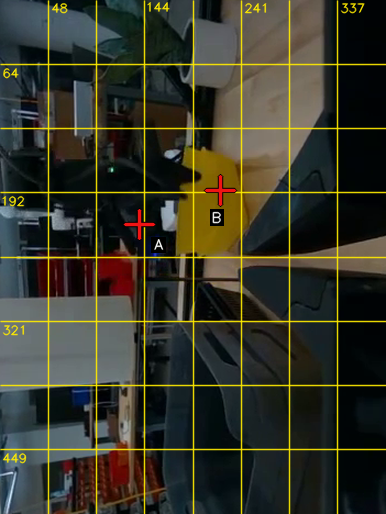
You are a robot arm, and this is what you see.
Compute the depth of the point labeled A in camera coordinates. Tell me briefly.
About 51.2 cm.
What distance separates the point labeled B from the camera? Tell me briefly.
Estimated at 60.3 cm.
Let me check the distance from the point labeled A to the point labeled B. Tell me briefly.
I get 16.5 cm.
